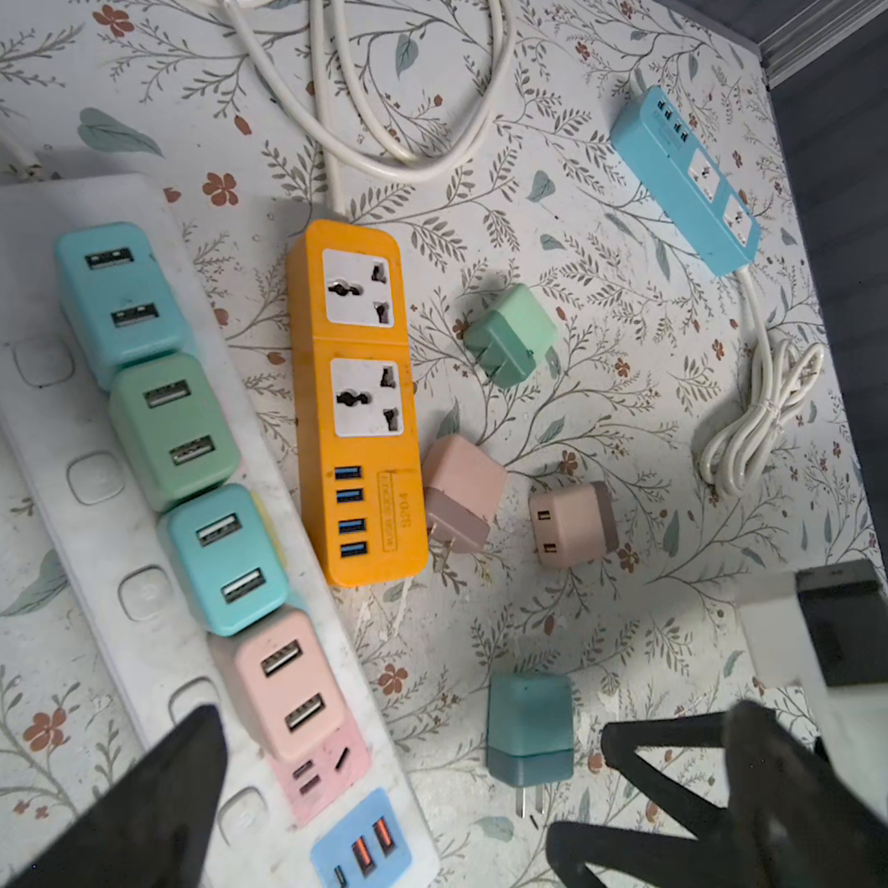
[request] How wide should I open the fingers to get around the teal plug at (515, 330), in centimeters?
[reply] approximately 5.1 centimeters
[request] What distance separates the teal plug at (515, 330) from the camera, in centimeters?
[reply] approximately 32.5 centimeters
